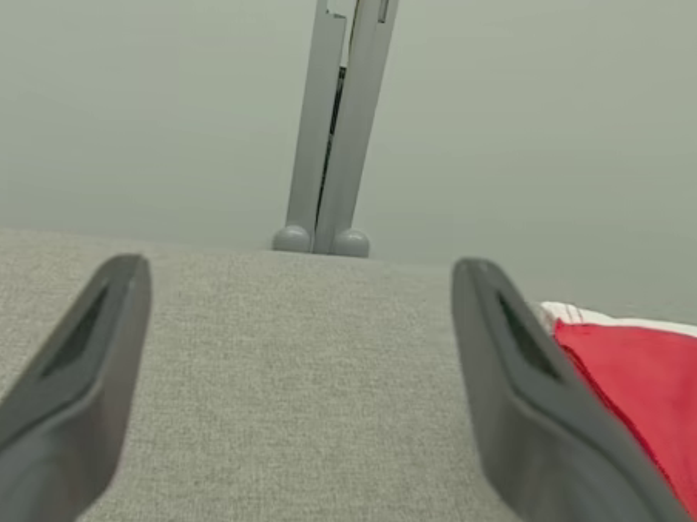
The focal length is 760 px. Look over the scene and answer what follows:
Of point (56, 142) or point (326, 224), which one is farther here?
point (326, 224)

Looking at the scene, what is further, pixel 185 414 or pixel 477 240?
pixel 477 240

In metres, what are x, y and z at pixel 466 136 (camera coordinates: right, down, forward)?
(0.124, -0.135, 0.817)

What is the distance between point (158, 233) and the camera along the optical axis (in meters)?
0.796

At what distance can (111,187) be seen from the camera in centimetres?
76.9

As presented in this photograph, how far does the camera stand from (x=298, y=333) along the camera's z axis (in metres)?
0.390

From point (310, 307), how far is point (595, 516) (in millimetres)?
350

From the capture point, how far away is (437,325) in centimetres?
42.7

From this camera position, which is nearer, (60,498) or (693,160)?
(60,498)

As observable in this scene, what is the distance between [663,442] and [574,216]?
63.8cm

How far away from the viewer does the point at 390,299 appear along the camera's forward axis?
45.0 cm

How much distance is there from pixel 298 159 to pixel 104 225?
22.0cm

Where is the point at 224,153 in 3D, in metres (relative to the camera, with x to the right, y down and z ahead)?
(-0.130, -0.114, 0.775)

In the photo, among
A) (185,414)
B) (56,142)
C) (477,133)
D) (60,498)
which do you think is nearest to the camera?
(60,498)

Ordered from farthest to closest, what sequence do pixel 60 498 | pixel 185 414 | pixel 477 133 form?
pixel 477 133 → pixel 185 414 → pixel 60 498

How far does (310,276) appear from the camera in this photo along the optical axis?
1.521ft

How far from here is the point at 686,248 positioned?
36.98 inches

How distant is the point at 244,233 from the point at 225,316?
1.418 feet

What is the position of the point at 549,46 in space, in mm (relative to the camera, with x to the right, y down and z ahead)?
(205, -221, 787)

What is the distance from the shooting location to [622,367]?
0.310 meters

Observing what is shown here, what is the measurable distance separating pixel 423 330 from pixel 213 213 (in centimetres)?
44.0

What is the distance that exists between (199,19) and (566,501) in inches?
27.63

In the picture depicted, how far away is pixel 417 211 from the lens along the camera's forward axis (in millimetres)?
851
